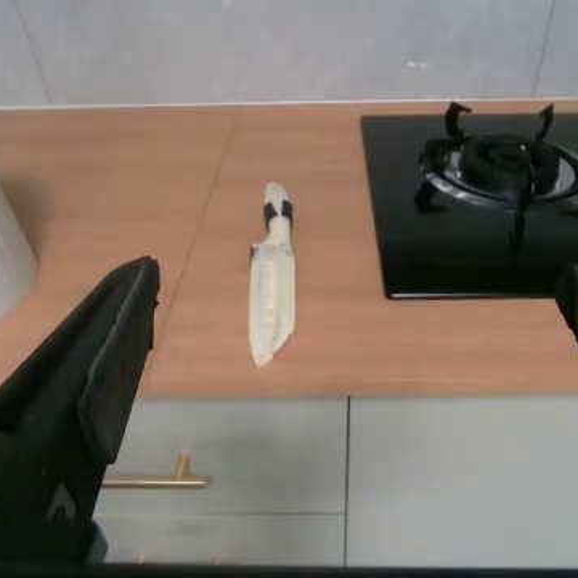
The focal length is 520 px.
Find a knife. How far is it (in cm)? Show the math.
Pixel: (272, 259)
Opposite edges: (251, 274), (294, 274)
Apparent span = 294 - 251 = 43 px
Actual span ~ 4.1 cm
Depth = focal length * actual span / apparent span = 520 * 4.1 / 43 = 49.6 cm
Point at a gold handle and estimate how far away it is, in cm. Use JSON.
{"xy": [143, 482], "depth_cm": 48.9}
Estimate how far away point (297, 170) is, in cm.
67.4
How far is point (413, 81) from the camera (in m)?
0.853
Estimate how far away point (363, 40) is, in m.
0.811
